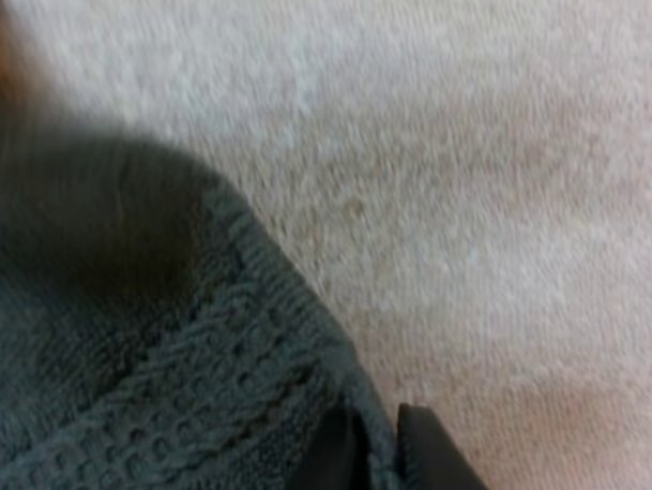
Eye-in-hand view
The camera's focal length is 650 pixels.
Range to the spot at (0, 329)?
~16.1 cm.
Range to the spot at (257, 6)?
~20.3 cm.
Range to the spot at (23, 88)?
~17.6 cm.
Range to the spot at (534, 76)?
~22.2 cm.
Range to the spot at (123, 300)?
~16.7 cm.
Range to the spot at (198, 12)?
~19.9 cm.
